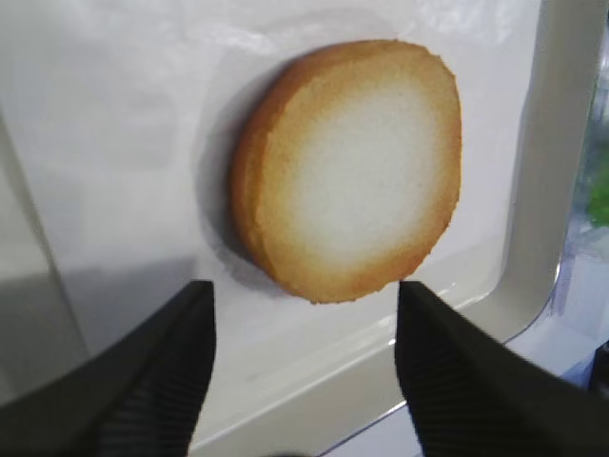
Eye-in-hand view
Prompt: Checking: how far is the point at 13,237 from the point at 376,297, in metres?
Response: 0.147 m

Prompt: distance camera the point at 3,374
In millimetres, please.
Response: 137 mm

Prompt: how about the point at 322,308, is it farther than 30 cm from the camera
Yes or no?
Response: No

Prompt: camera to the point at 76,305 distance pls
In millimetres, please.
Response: 143 mm

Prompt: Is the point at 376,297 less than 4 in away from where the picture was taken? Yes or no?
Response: No

